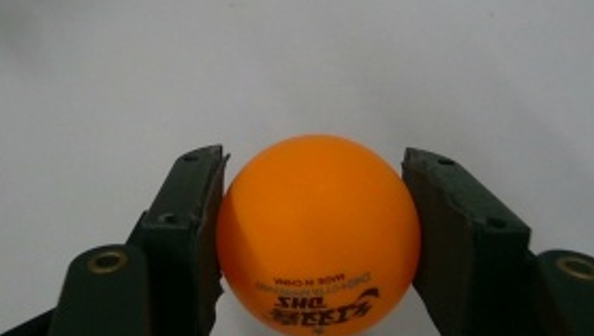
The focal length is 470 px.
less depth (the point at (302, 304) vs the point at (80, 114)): point at (302, 304)
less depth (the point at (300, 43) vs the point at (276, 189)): point at (276, 189)
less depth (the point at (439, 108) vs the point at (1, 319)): point at (1, 319)
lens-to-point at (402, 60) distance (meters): 0.178
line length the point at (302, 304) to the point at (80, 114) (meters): 0.140
